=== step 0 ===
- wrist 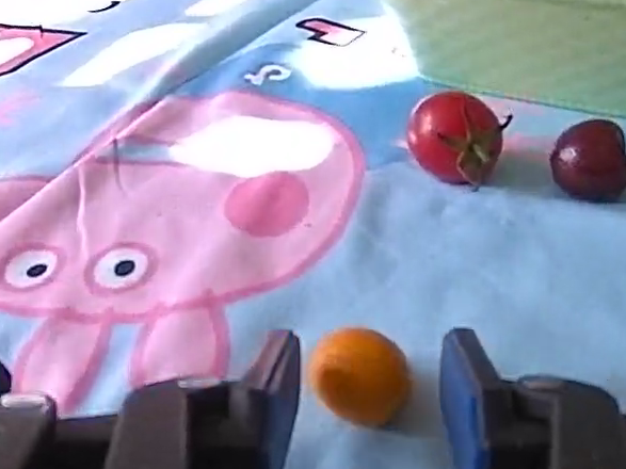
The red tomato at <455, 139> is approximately 0.031 m in width.
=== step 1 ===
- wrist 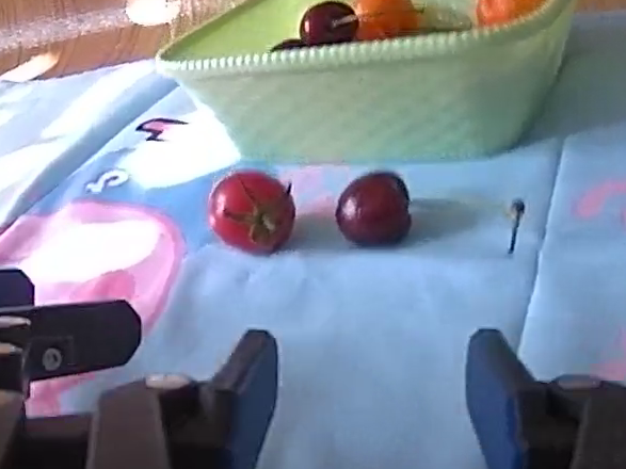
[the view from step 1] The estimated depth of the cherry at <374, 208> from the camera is 0.255 m.
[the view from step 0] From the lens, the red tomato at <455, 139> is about 0.241 m away.
